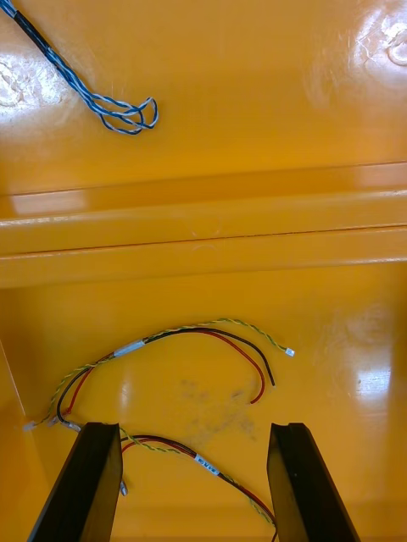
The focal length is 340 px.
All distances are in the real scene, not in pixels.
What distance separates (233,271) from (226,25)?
4.79 inches

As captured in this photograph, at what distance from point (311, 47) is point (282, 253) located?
0.110 m

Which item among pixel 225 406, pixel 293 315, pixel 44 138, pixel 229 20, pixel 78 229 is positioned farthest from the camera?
pixel 225 406

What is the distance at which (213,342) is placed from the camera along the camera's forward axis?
0.727ft

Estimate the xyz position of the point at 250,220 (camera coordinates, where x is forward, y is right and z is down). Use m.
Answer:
(0.130, 0.021, -0.019)

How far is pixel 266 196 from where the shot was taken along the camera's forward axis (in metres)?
0.131

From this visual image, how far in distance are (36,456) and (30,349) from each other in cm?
10.1

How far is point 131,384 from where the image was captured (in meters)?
0.236

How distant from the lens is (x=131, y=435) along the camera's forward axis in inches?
9.93

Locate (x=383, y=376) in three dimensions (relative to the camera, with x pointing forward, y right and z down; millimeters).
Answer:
(225, 127, 72)

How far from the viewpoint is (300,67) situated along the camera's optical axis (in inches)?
6.53

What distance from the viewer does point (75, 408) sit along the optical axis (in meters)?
0.246

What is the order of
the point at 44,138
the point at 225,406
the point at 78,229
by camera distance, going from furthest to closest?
1. the point at 225,406
2. the point at 44,138
3. the point at 78,229

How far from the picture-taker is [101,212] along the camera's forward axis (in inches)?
5.24

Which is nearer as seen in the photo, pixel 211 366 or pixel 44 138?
pixel 44 138

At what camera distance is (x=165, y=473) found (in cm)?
26.5

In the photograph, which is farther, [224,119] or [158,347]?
[158,347]

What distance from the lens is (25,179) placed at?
191 millimetres

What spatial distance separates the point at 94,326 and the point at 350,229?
16.6 cm

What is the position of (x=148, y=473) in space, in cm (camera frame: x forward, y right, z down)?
(26.5, -3.8, 16.3)

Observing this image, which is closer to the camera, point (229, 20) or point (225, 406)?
point (229, 20)

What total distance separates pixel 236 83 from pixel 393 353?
0.631 feet

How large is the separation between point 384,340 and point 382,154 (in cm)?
11.6
